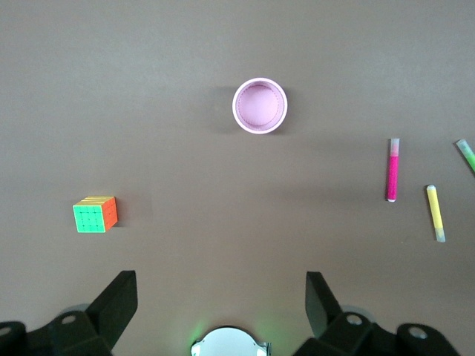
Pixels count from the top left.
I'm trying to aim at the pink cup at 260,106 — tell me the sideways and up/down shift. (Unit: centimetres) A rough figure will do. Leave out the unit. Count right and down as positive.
[+5, -17]
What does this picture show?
A robot gripper's view of a few small objects spread out on a flat surface, including a round pinkish cup, a puzzle cube and some markers.
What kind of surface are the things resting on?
A plain grey surface
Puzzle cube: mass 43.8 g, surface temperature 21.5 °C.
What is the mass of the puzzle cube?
The puzzle cube has a mass of 43.8 g.
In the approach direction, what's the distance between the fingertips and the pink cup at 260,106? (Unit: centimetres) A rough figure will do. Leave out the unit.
41
